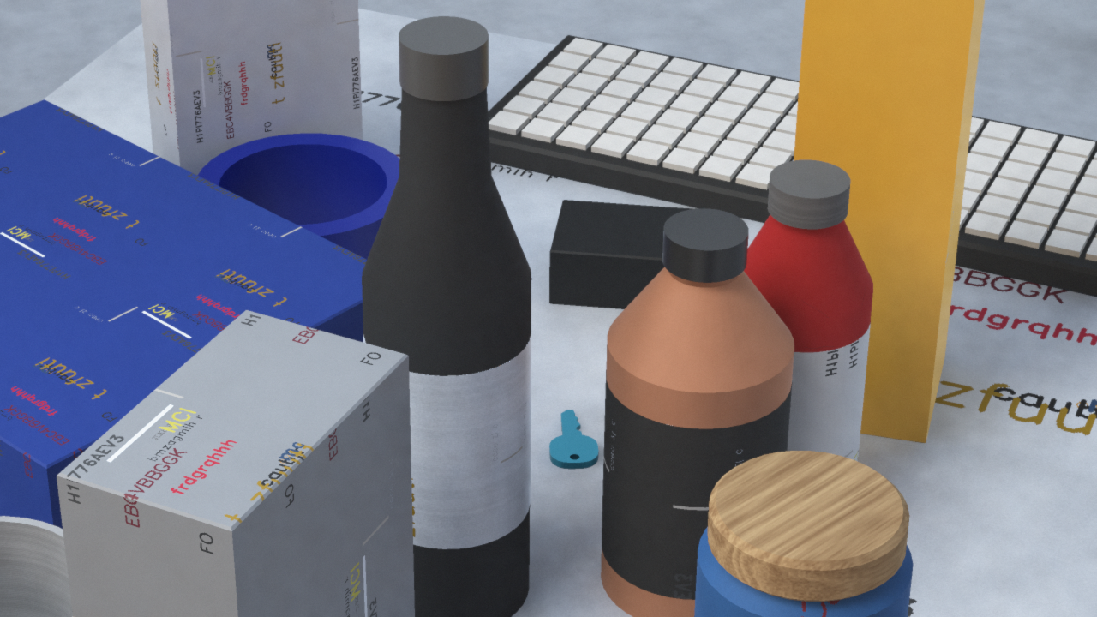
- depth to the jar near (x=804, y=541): 0.720 meters
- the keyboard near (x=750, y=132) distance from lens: 1.224 meters
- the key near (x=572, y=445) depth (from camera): 1.014 meters
